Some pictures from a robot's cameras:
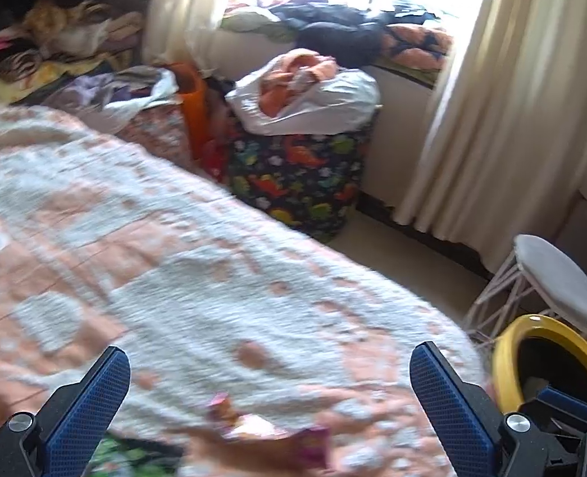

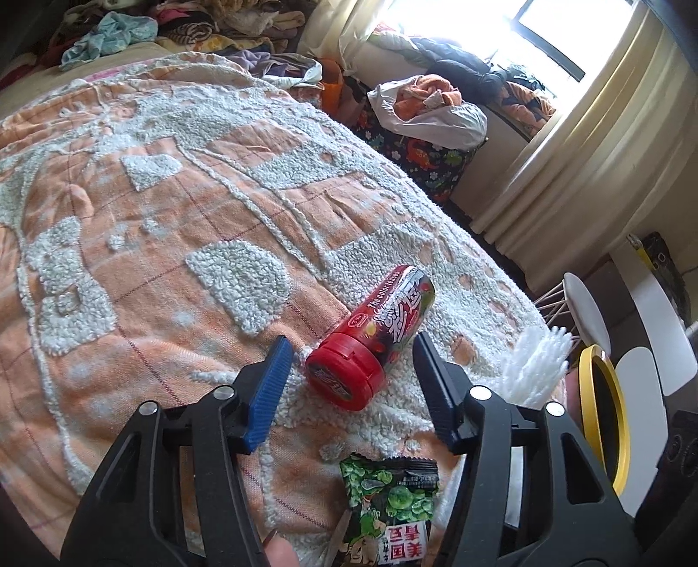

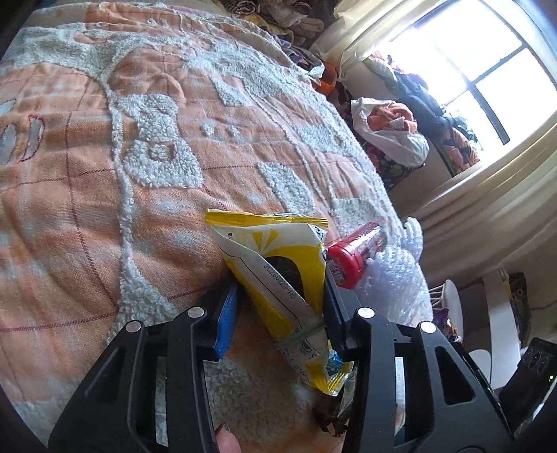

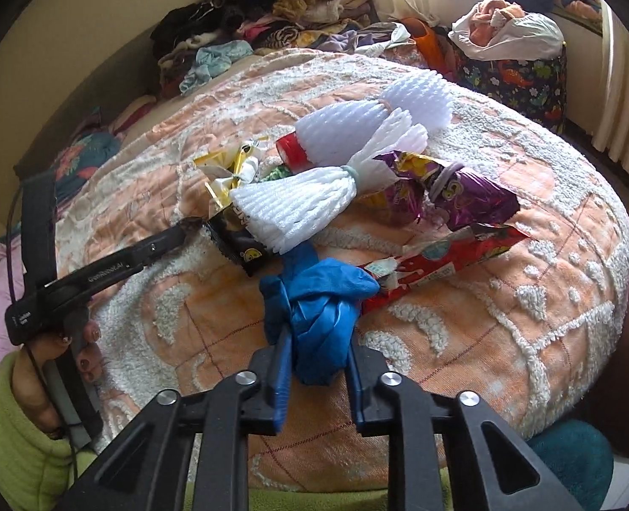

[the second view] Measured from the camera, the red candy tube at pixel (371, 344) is 0.115 m away.
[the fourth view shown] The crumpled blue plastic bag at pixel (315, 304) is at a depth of 0.108 m.
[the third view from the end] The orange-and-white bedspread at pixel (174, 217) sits 0.134 m from the camera.
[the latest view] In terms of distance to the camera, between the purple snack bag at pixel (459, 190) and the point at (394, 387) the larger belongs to the purple snack bag at pixel (459, 190).
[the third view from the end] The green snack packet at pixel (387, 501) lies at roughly 0.088 m from the camera.
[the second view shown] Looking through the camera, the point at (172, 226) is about 0.131 m away.
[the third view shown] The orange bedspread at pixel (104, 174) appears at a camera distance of 0.084 m.
